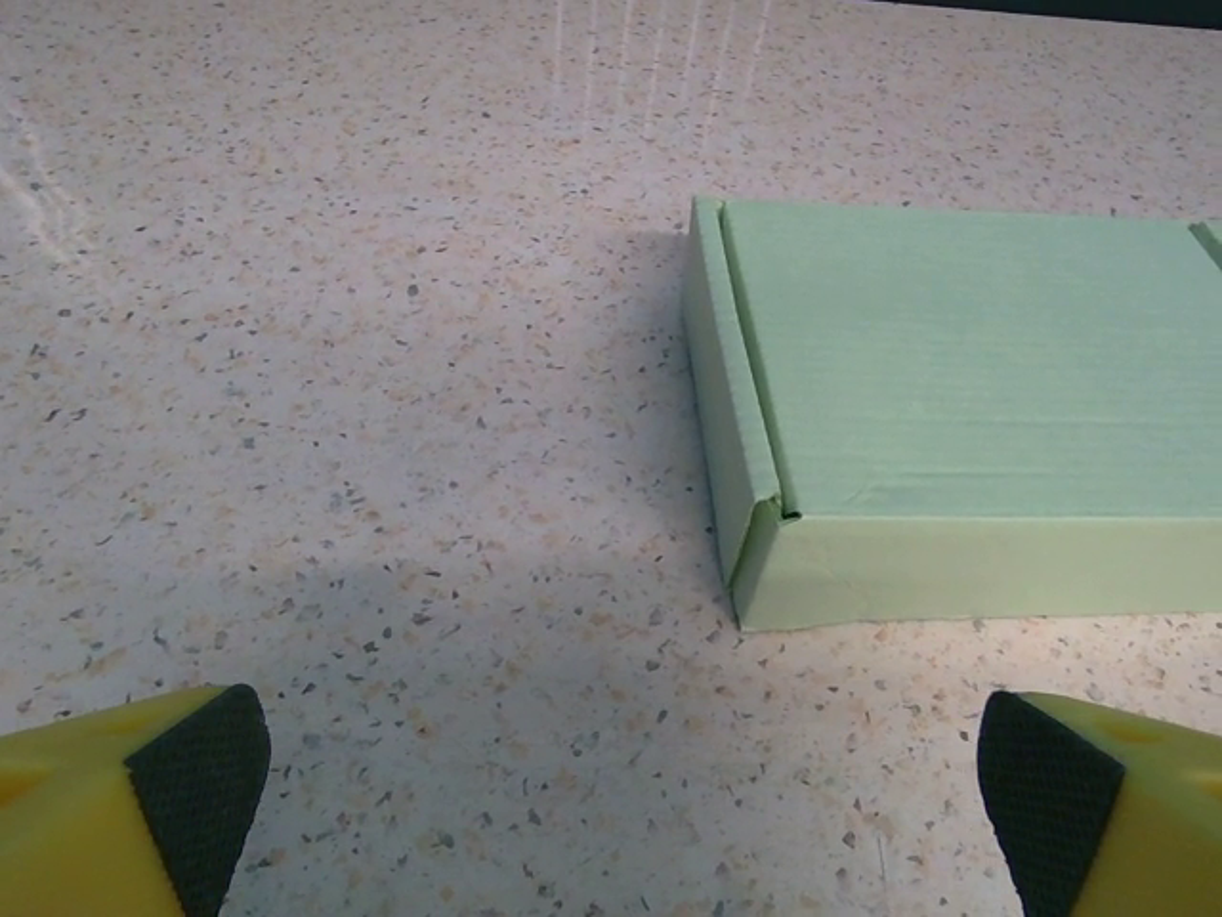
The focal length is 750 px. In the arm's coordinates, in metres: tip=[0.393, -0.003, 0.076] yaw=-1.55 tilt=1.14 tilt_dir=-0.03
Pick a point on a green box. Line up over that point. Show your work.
Green box: at (974, 459)
Where the gripper would land: (587, 840)
Gap right in the picture ≈ 0.077 m
Gap up in the picture ≈ 0.067 m
Picture right, in the arm's axes = (cos(yaw), sin(yaw)) = (cos(-1.55), sin(-1.55)) = (0.021, -1.000)
Picture up, in the arm's axes = (-sin(yaw), cos(yaw)) = (1.000, 0.021)
Move = gap right × picture right + gap up × picture up = 0.077 × (0.021, -1.000) + 0.067 × (1.000, 0.021) = (0.069, -0.076) m
New position = tip + move = (0.393, -0.003) + (0.069, -0.076) = (0.462, -0.079) m
Distance to move = √(0.069² + (-0.076)²) = 0.103 m
Lined up before the move (within 0.02 m)? 0.103 ≥ 0.02, so no
